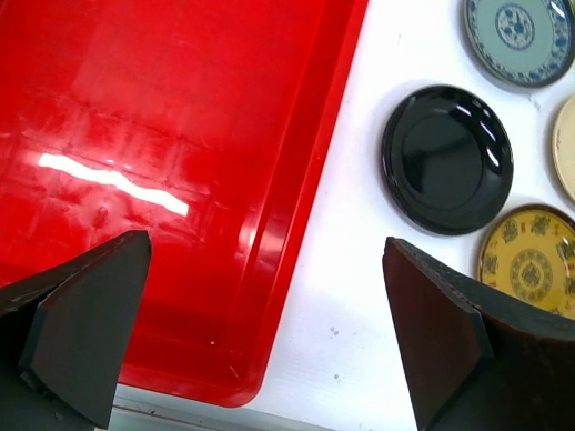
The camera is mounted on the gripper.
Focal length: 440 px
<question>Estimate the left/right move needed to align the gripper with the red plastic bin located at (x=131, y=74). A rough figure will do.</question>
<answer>Left 122mm.</answer>
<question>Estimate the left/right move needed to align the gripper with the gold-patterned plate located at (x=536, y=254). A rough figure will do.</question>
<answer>Right 277mm.</answer>
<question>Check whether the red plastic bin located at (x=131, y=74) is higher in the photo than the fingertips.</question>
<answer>Yes.</answer>
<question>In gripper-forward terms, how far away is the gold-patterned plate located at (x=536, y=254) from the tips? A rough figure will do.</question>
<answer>164mm.</answer>
